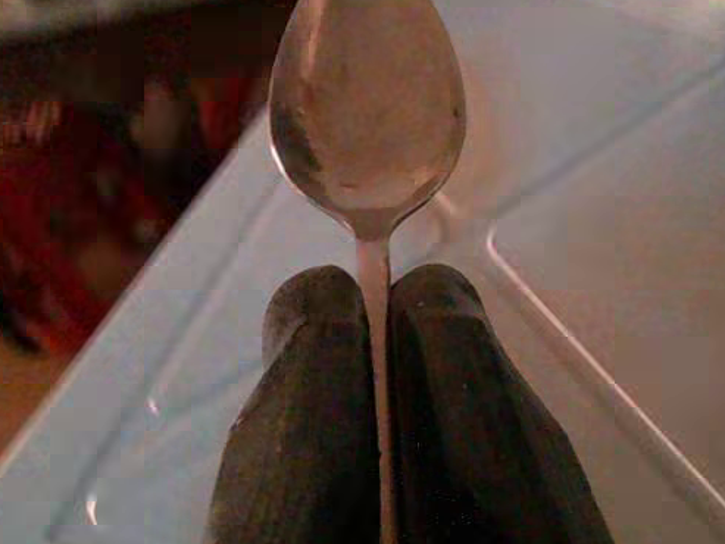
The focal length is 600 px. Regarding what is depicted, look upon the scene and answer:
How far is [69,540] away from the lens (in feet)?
0.368

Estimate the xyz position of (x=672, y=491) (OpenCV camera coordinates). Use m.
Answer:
(0.052, 0.037, 0.103)

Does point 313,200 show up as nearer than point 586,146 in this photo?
Yes

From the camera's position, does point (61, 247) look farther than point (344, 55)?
Yes

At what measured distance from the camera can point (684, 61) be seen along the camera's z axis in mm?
193

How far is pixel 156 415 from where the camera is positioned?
5.05 inches

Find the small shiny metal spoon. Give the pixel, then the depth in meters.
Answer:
[368, 90], 0.123 meters

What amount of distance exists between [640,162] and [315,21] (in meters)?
0.097

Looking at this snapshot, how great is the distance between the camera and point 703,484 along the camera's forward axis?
10.2 centimetres

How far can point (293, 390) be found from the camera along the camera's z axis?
0.066 m

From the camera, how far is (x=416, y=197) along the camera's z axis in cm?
12.4

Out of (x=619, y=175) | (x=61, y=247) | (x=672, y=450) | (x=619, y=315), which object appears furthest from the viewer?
(x=61, y=247)

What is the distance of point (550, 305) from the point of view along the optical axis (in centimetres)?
13.5

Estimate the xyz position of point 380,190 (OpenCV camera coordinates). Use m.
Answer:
(0.003, -0.017, 0.123)

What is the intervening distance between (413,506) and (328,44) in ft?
0.305

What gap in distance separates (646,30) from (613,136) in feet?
0.215

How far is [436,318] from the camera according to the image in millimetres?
78

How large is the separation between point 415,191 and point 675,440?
0.066m
